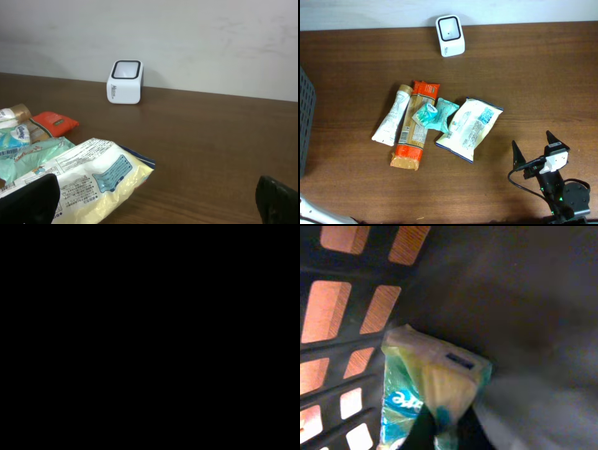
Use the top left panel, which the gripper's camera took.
[INFO] forward TCP travel left to the white-yellow bag @ 89,177: 0.137 m.
[INFO] the white-yellow bag @ 89,177 sideways distance from gripper: Left 0.091 m.
